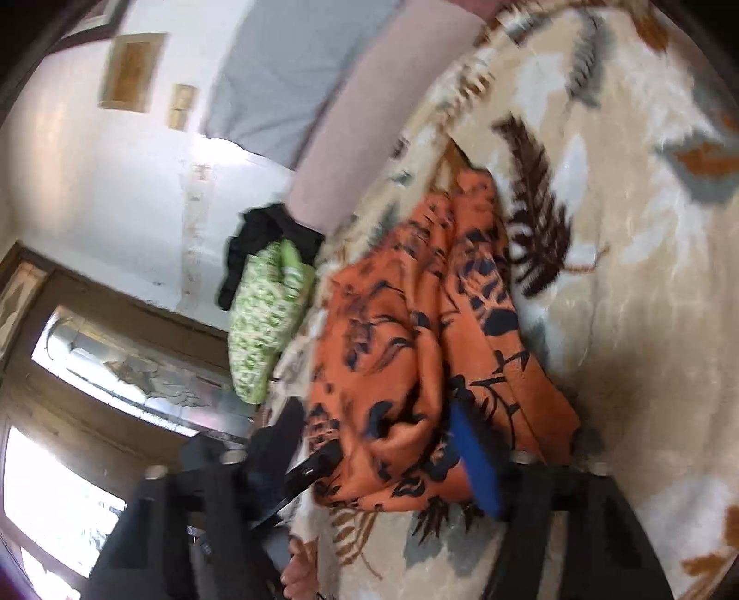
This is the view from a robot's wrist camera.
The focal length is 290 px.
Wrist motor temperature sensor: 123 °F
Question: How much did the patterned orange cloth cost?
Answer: Can't tell from a photo.

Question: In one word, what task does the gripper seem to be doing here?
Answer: Folding

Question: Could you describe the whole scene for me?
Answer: A folded orange cloth with a dark floral pattern lies on a beige, leaf-patterned blanket, with the dark jaws of a gripper in front of it. Behind it are a green-and-white patterned cloth, something black, and larger pink and grey soft items. The view is tilted, with a pale wall and a bright window in a wooden frame on the left.

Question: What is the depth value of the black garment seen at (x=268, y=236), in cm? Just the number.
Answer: 72.4

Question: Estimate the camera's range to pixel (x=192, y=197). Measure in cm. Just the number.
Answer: 84.4

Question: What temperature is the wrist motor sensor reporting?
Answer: The wrist motor sensor is reporting 123 °F.

